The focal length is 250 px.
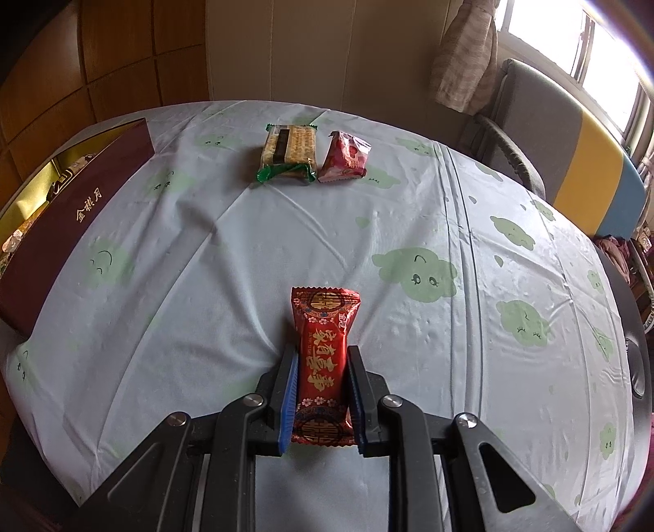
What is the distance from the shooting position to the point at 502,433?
0.102 m

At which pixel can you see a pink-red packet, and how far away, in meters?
(346,157), 0.195 meters

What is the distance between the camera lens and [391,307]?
146mm

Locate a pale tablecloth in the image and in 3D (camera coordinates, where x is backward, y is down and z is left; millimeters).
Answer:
[409,229], at (-188, -45, -70)

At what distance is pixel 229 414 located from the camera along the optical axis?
6.9cm

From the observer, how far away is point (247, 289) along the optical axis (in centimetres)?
14.0

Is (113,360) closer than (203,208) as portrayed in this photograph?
Yes

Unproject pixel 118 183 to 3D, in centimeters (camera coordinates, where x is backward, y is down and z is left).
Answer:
(-18.8, -11.1, 21.8)

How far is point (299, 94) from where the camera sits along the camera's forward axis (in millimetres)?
1005

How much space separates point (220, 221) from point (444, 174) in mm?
250

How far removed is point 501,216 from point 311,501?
314mm

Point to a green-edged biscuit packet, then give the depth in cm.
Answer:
[290,151], 19.8 cm

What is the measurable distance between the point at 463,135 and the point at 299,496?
1.313 metres

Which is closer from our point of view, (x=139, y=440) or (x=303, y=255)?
(x=139, y=440)

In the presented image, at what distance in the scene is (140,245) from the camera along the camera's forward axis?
0.500ft

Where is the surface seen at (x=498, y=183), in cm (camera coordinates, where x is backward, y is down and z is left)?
(-27.9, -15.1, -25.9)

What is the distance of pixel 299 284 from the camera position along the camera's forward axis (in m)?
0.147

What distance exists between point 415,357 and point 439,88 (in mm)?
1016

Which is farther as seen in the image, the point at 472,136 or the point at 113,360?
the point at 472,136

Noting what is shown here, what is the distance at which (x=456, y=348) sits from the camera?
0.135 meters

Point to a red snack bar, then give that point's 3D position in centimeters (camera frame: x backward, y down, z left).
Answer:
(324, 323), at (-11.5, 1.7, -0.1)
